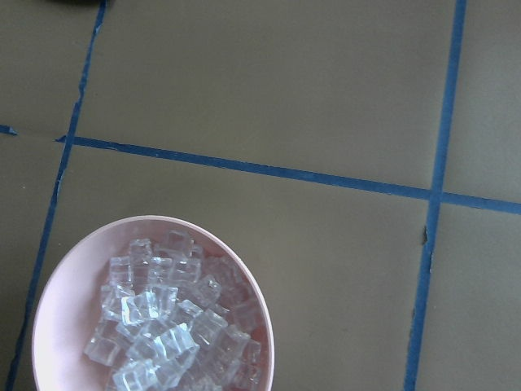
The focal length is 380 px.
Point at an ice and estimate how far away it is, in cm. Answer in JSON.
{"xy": [208, 325], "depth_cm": 32.6}
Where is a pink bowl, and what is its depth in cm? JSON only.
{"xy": [67, 313], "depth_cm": 33.8}
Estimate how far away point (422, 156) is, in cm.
36.5
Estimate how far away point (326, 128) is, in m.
0.39
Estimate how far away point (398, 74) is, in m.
0.38
